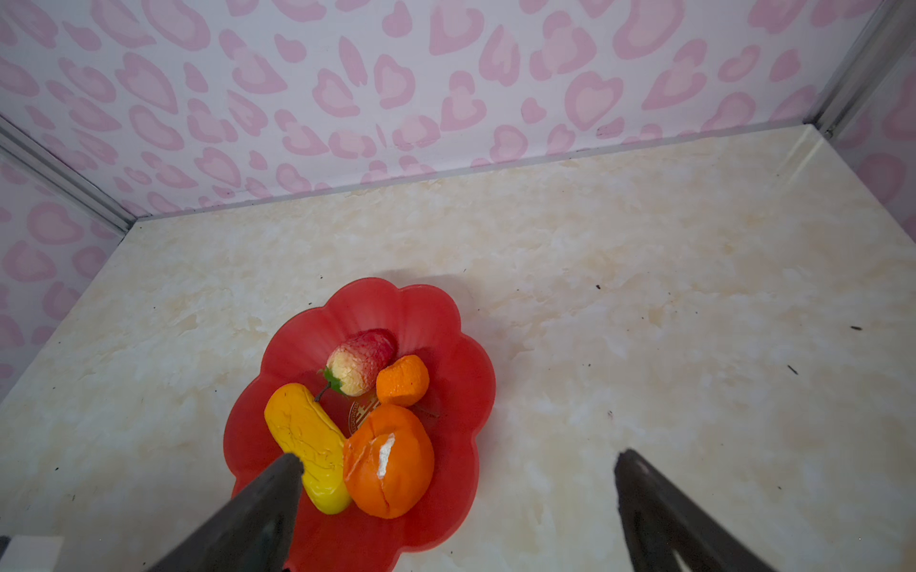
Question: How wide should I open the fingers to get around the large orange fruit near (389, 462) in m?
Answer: 0.071

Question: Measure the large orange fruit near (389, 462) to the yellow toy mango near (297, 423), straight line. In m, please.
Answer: 0.107

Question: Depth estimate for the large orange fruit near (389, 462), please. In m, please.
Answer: 0.243

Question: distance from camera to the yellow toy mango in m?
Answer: 0.294

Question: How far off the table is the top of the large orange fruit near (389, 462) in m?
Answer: 0.071

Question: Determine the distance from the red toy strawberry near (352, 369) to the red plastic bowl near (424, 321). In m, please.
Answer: 0.084

